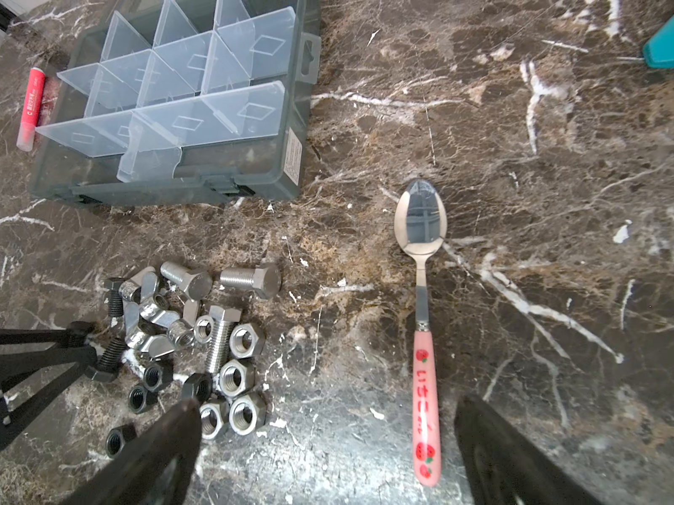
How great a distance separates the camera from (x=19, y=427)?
212 mm

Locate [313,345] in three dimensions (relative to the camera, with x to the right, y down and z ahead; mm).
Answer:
(-18, 65, 214)

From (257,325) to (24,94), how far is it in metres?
0.576

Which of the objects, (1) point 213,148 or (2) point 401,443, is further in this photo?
(1) point 213,148

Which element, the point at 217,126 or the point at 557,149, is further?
the point at 217,126

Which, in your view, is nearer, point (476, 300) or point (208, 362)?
point (476, 300)

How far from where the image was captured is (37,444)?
0.896ft

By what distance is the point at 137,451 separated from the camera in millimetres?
68

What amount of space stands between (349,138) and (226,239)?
0.139 meters

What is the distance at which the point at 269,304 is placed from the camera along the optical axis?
0.762 feet

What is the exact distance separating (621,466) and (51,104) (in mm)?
707

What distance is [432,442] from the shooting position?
0.167m

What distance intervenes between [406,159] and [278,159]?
0.099m

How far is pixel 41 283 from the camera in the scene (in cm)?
32.6

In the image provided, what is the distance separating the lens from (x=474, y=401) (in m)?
0.089

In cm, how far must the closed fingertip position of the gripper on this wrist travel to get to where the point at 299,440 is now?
13.2

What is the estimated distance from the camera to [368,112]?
243 mm

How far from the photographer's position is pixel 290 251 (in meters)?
0.237

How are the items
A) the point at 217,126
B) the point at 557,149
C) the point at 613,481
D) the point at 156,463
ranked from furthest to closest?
the point at 217,126
the point at 557,149
the point at 613,481
the point at 156,463

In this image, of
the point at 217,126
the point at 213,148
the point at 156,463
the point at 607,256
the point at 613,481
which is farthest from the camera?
the point at 213,148

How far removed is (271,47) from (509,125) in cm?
21.1

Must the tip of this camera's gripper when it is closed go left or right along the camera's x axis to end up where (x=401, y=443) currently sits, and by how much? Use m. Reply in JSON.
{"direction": "right", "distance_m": 0.044}

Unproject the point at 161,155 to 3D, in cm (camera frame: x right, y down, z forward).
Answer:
(-17.3, -8.9, 27.5)

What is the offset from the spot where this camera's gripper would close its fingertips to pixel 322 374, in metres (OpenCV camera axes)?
(-0.008, 0.033, 0.112)

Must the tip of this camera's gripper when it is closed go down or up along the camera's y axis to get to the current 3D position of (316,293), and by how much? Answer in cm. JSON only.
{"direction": "up", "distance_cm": 2.0}

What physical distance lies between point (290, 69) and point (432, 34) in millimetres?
127

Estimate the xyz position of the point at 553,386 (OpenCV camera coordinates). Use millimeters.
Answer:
(124, 72, 166)
